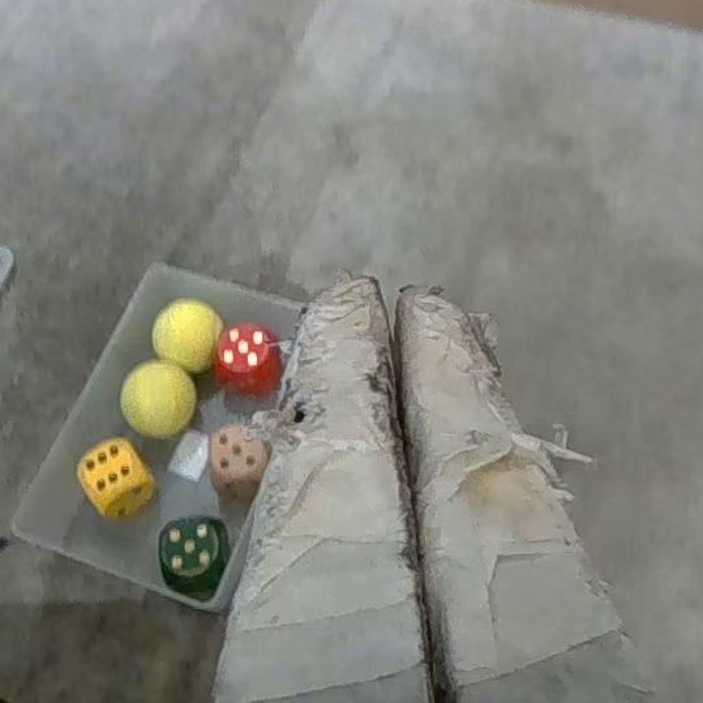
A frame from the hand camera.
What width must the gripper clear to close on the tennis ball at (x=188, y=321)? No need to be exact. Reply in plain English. The tennis ball at (x=188, y=321): about 6 cm.
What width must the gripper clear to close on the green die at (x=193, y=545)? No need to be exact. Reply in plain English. The green die at (x=193, y=545): about 5 cm.
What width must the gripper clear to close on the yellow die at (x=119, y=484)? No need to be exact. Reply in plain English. The yellow die at (x=119, y=484): about 5 cm.
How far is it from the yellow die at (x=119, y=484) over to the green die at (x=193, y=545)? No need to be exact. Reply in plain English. ~9 cm
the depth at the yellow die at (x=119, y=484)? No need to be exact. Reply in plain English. It's 70 cm away.
